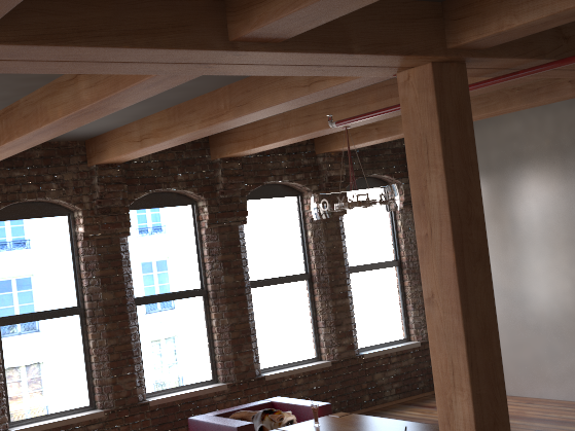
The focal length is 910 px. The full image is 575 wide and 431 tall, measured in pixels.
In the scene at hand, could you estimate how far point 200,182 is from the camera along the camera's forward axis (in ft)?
32.3

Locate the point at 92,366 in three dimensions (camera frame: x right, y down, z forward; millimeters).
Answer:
(-1969, 1523, 9079)

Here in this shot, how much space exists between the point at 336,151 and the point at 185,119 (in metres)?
3.58

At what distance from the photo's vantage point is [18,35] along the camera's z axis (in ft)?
12.1

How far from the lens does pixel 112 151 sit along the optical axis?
28.2 ft

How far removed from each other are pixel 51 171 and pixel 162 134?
5.30 ft

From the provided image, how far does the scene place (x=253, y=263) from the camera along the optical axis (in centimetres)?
1044

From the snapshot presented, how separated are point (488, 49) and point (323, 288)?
579 centimetres

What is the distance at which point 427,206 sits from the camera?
5383 millimetres

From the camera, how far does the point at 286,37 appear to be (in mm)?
4356

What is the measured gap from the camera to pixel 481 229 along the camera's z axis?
17.7ft

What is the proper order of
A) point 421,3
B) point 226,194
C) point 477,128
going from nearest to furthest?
1. point 421,3
2. point 226,194
3. point 477,128

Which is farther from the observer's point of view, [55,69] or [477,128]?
[477,128]

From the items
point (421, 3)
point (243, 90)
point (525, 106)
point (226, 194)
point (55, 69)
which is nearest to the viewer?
point (55, 69)

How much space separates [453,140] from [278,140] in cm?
379

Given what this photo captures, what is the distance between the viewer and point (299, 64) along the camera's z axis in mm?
4848

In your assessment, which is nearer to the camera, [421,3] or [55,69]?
[55,69]

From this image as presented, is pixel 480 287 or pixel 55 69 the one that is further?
pixel 480 287

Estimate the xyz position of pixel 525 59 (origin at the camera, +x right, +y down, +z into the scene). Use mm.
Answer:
(1432, -944, 5595)

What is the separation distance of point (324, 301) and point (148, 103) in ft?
14.0

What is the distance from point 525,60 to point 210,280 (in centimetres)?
515

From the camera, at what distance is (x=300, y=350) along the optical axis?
10695mm

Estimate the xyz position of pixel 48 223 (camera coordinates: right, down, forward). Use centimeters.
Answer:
(-239, 8, 901)
